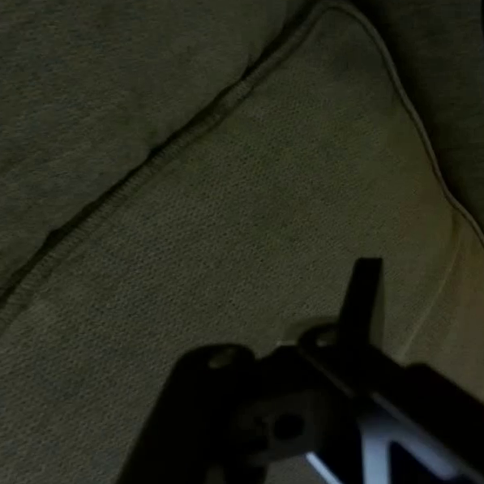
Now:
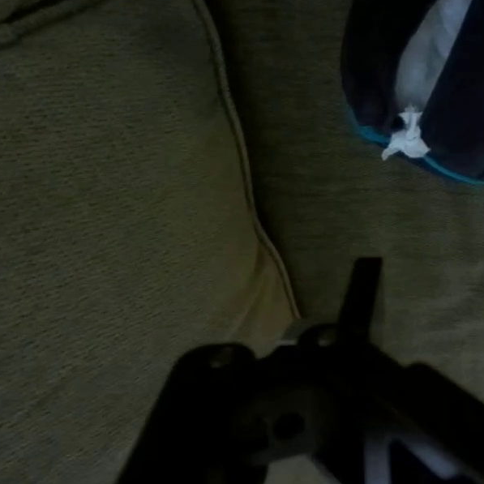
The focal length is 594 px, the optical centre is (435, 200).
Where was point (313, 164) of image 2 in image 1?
[483, 133]
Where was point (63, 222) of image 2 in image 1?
[306, 215]
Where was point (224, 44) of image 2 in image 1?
[391, 49]
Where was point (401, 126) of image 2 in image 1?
out of view
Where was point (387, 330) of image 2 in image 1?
out of view
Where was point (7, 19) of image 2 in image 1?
[243, 77]
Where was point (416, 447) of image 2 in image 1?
on the gripper
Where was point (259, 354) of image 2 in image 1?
on the gripper
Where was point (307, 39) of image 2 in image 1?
[456, 27]
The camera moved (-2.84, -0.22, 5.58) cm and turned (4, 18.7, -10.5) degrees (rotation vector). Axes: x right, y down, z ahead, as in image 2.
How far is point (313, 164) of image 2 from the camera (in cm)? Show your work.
Same point in image 1: (483, 133)
Lens distortion: small
With the camera's turn undone = (483, 133) rotated by (-4, -18.7, 10.5) degrees = (295, 166)
Disparity in x = 295 − 313 = -18 px
Pixels from centre = 295 − 435 = -140 px
Depth = (focal length × move right − pixels from centre × move ahead) ÷ disparity = (594 × (-2.84) − (-140) × 5.58) ÷ (-18) = (-1686.96 − (-781.2)) ÷ (-18) = -905.76 ÷ (-18) = 50.3 cm
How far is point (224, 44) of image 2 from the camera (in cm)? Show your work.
Same point in image 1: (391, 49)
Lens distortion: small
With the camera's turn undone = (391, 49) rotated by (-4, -18.7, 10.5) degrees = (215, 59)
Disparity in y = 59 − 44 = 15 px
Pixels from centre = 59 − 200 = -141 px
Depth = (focal length × move down − pixels from centre × move ahead) ÷ disparity = (594 × (-0.22) − (-141) × 5.58) ÷ 15 = (-130.68 − (-786.78)) ÷ 15 = 656.1 ÷ 15 = 43.7 cm
